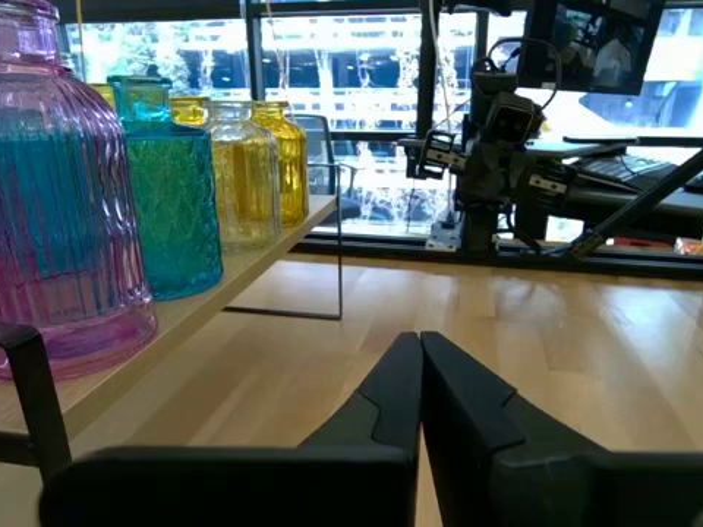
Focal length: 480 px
Please determine whether the point at (675, 284) is closer to the camera than the point at (651, 239). yes
Identify whichever of the point at (400, 248) and the point at (122, 363) lies farther from the camera. point at (400, 248)
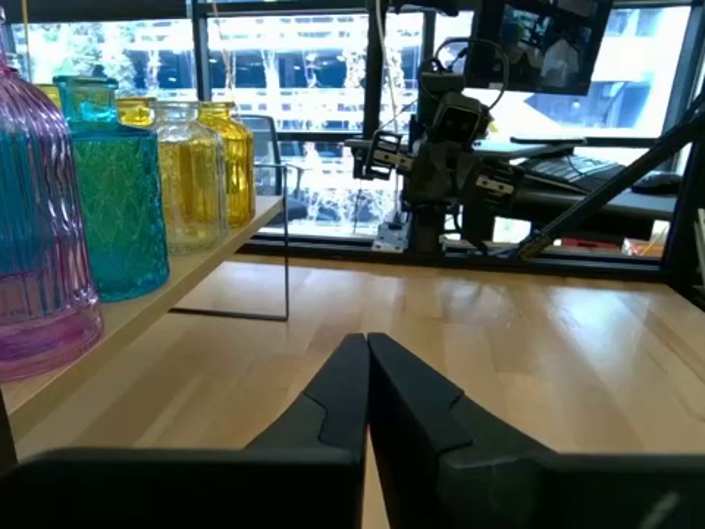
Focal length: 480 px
Please determine whether the point at (15, 153) is closer to the camera than the point at (623, 282). yes
Identify whichever of the point at (0, 171) and the point at (411, 147) lies farther from the camera. point at (411, 147)
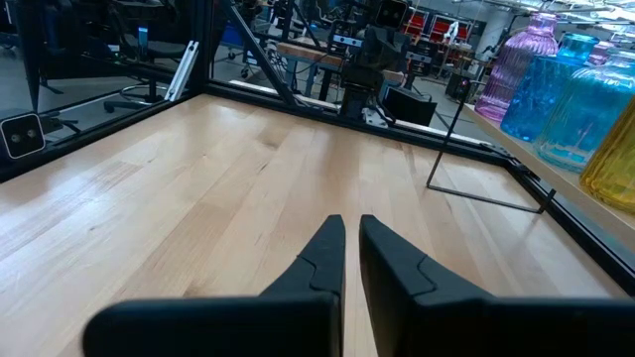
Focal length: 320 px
Please determine whether the point at (50, 223) is closer to the camera than the point at (392, 199). yes
Identify whichever of the point at (373, 214) and the point at (25, 36) lies farther from the camera. point at (25, 36)
